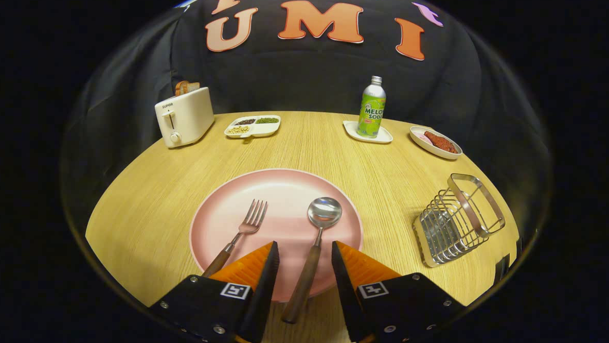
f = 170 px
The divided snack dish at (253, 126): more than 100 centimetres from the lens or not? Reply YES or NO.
NO.
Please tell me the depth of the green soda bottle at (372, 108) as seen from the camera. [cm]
35.8 centimetres.
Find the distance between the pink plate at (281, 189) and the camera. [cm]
24.0 centimetres.
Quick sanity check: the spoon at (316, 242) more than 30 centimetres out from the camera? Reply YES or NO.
NO.
